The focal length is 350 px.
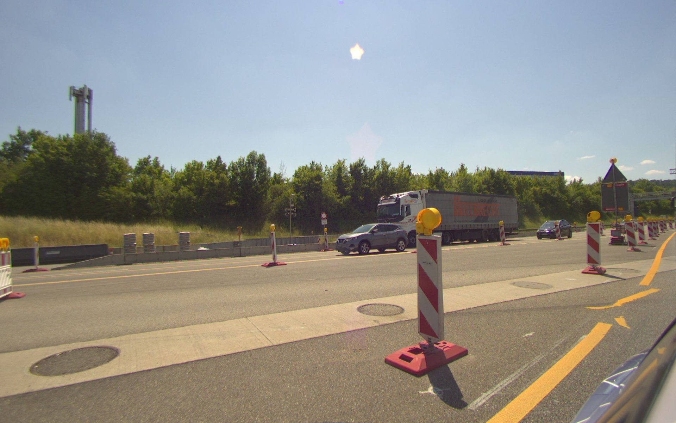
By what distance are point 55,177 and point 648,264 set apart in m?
53.1

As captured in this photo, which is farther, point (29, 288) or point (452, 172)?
point (452, 172)

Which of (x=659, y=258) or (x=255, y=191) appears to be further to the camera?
(x=255, y=191)

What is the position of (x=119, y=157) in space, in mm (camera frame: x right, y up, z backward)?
(-28201, 6328, -46116)

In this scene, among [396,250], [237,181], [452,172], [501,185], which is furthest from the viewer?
[452,172]

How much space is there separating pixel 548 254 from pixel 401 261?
19.7ft

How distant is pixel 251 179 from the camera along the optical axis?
52366mm

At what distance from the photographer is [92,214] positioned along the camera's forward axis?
4182 centimetres

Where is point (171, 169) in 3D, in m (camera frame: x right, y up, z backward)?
(-26.16, 5.97, -56.33)

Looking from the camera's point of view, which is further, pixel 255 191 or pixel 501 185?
pixel 501 185

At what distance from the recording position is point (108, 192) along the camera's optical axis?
42586 millimetres

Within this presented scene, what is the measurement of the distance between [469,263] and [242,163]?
145 feet

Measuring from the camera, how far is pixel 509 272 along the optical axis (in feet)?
29.7

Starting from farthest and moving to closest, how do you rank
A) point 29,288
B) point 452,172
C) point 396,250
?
point 452,172
point 396,250
point 29,288

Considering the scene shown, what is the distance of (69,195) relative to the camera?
4177 centimetres

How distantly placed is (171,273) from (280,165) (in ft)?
144

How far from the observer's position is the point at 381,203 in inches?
999

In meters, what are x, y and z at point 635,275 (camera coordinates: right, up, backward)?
(7.15, -1.55, -8.28)

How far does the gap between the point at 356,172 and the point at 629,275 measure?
161 ft

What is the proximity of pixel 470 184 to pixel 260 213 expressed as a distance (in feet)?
115

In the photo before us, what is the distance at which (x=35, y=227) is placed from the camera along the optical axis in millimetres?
28786

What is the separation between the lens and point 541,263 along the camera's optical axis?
10697mm

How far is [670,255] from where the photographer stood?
12.1 meters
